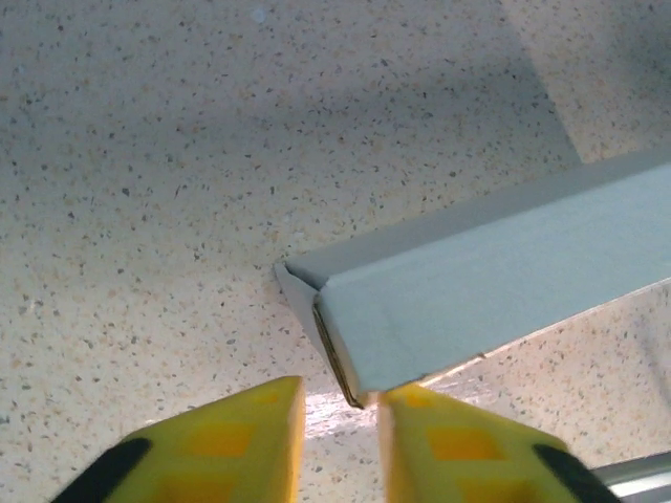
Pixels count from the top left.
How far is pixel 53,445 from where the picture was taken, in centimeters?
19.6
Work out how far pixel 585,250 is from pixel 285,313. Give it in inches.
5.9
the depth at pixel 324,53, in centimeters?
22.4
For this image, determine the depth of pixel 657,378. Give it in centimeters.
26.2
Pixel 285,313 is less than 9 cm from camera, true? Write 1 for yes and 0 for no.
0
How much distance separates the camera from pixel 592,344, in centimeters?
25.3
